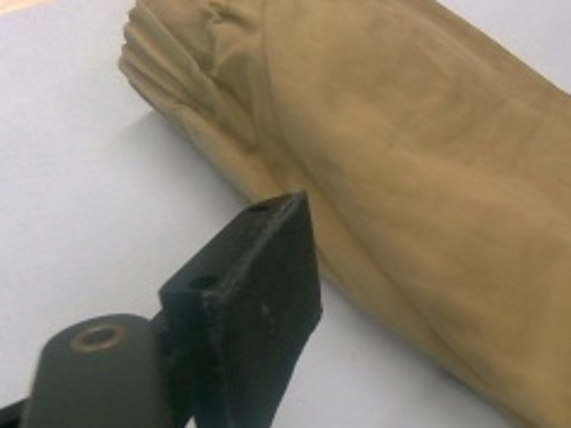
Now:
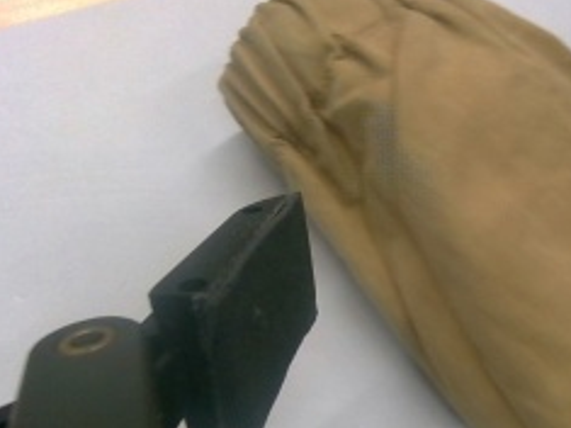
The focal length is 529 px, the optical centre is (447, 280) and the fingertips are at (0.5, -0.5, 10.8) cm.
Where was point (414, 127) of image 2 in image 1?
[284, 66]
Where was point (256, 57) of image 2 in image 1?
[146, 33]
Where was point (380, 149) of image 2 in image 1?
[261, 92]
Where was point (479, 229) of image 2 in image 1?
[350, 143]
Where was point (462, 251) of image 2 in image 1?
[337, 161]
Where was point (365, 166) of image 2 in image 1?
[254, 112]
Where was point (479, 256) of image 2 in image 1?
[351, 163]
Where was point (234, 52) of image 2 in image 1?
[127, 33]
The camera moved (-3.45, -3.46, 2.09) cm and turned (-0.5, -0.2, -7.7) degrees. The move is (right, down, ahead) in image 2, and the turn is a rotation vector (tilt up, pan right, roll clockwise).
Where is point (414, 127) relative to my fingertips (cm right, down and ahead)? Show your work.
In image 1: (284, 66)
Lens distortion: small
Corrected for the turn = (284, 66) rotated by (0.5, 0.2, 7.7) degrees = (316, 41)
Disparity in x = 316 - 414 = -98 px
Pixels from centre = 316 - 447 = -131 px
Depth = (focal length · move right - pixels from centre · move ahead) / disparity = (529 · (-3.45) - (-131) · 2.09) / (-98) = (-1825.05 - (-273.79)) / (-98) = -1551.26 / (-98) = 15.8 cm
Right of the camera = (x - centre x) · depth / focal length = (414 - 447) · 15.8 / 529 = -1.0 cm
Down from the camera = (y - centre y) · depth / focal length = (127 - 280) · 15.8 / 529 = -4.6 cm
Offset = (right, down, depth) - fingertips = (-1.0, -4.6, 15.8) - (0.5, -0.5, 10.8) = (-1.5, -4.1, 5.0) cm
Between the fingers? no
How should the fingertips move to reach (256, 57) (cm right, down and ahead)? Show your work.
In image 1: (146, 33)
Lens distortion: small
Corrected for the turn = (146, 33) rotated by (0.5, 0.2, 7.7) degrees = (183, -10)
Disparity in x = 183 - 256 = -73 px
Pixels from centre = 183 - 447 = -264 px
Depth = (focal length · move right - pixels from centre · move ahead) / disparity = (529 · (-3.45) - (-264) · 2.09) / (-73) = (-1825.05 - (-551.76)) / (-73) = -1273.29 / (-73) = 17.4 cm
Right of the camera = (x - centre x) · depth / focal length = (256 - 447) · 17.4 / 529 = -6.3 cm
Down from the camera = (y - centre y) · depth / focal length = (57 - 280) · 17.4 / 529 = -7.3 cm
Offset = (right, down, depth) - fingertips = (-6.3, -7.3, 17.4) - (0.5, -0.5, 10.8) = (-6.8, -6.8, 6.6) cm
Between the fingers? no
